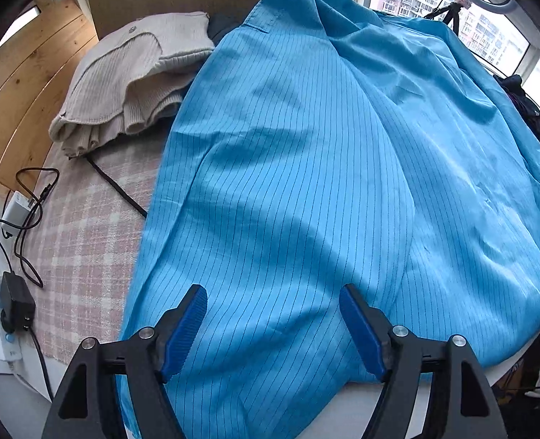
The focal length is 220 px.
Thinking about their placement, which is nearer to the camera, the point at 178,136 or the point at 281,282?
the point at 281,282

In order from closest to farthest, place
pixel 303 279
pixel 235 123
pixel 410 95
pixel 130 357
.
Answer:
pixel 130 357
pixel 303 279
pixel 235 123
pixel 410 95

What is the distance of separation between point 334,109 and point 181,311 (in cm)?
19.6

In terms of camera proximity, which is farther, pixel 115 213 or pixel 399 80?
pixel 399 80

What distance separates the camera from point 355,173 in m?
0.16

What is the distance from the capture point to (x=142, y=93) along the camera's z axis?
16.6cm

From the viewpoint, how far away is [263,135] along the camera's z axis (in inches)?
6.39

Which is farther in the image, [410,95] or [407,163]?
[410,95]

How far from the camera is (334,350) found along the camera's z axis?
108 mm

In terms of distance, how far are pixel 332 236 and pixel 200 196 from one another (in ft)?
0.32

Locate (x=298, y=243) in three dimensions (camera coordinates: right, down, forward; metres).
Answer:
(0.017, 0.015, 0.136)

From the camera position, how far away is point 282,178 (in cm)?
15.6

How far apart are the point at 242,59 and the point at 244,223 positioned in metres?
0.17

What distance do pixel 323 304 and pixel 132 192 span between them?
0.20 metres

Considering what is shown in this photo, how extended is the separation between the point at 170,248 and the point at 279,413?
13.7 cm

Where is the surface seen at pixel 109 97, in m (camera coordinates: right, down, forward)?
(-0.184, -0.143, 0.175)

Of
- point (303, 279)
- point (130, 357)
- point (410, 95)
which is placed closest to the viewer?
point (130, 357)

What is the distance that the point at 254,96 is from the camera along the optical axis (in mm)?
172

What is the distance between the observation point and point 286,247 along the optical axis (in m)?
0.14

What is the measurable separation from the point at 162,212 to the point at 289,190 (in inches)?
3.84

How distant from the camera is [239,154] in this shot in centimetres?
16.2

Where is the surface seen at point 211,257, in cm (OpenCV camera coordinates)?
(-4.0, 2.6, 14.7)

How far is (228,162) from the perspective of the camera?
16.2cm
